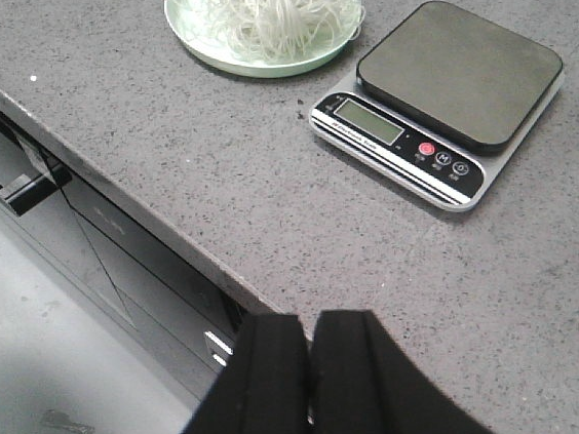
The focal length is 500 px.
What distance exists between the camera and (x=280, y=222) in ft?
1.199

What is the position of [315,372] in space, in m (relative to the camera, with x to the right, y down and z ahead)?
(0.005, 0.028, 0.093)

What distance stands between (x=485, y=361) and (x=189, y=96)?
306 mm

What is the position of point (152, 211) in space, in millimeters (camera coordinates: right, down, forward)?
(-98, -4, 365)

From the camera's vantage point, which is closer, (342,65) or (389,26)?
(342,65)

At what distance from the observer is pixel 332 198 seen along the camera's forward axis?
1.245 feet

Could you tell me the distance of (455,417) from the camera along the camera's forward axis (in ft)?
0.247

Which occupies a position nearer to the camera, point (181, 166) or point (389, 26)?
point (181, 166)

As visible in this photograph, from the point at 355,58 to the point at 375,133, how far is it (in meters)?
0.116

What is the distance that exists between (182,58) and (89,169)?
137 mm

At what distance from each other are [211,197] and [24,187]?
379 mm

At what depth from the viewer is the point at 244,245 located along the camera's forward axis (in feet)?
1.157

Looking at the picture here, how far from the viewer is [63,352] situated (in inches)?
44.81

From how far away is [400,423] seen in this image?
2.89 inches

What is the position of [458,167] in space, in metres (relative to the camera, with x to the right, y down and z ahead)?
(0.125, -0.037, 0.374)

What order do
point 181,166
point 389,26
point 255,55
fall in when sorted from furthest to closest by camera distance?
point 389,26
point 255,55
point 181,166

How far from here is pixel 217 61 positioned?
1.436ft

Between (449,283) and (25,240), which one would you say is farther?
(25,240)

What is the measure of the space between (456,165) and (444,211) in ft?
0.116

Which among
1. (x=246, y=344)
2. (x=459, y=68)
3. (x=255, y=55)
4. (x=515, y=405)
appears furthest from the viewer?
(x=255, y=55)

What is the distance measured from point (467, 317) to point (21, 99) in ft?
1.263

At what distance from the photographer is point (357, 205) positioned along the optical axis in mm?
377

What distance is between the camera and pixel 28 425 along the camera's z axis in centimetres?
105.3
